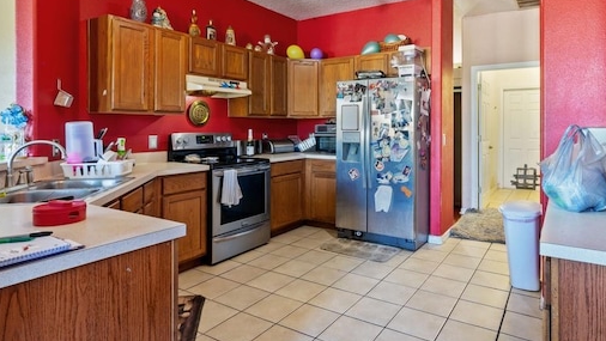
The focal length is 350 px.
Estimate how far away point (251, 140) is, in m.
4.043
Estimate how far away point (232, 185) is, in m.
3.096
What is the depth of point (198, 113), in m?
3.614
